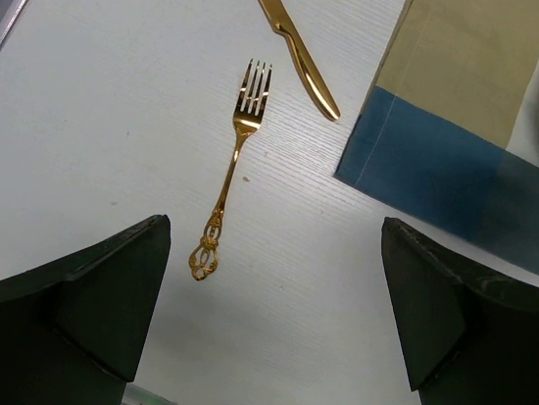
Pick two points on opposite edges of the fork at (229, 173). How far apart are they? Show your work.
True span: about 21.1 cm
Endpoints: (198, 279), (263, 62)
Span in the image = sqrt((263 - 198)^2 + (279 - 62)^2) = 227 px
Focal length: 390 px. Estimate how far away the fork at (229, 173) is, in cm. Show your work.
Distance = focal length * true span / span in the image = 390 * 21.1 / 227 = 36.3 cm
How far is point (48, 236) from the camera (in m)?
0.340
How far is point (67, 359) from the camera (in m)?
0.082
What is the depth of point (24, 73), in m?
0.347
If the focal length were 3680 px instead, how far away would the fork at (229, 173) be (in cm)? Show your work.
Distance = focal length * true span / span in the image = 3680 * 21.1 / 227 = 342.1 cm
